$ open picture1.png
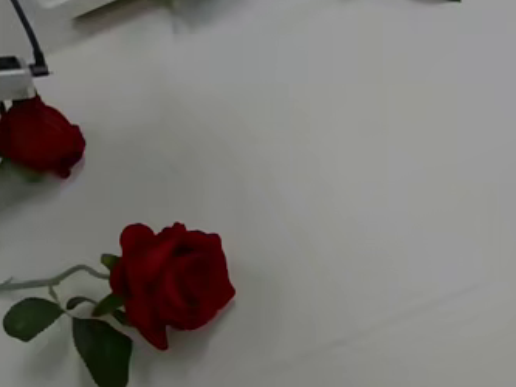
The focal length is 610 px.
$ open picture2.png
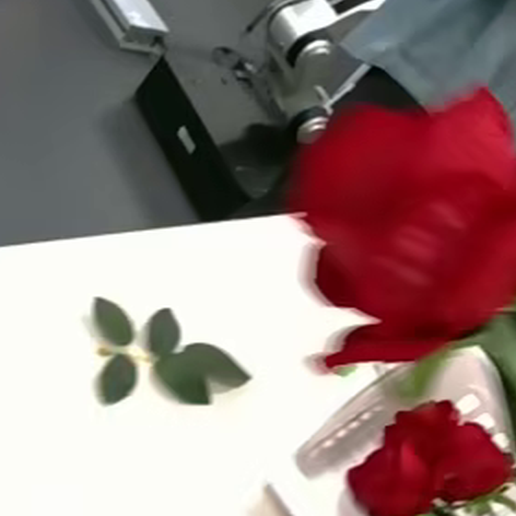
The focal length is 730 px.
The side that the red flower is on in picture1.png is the left.
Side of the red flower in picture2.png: right.
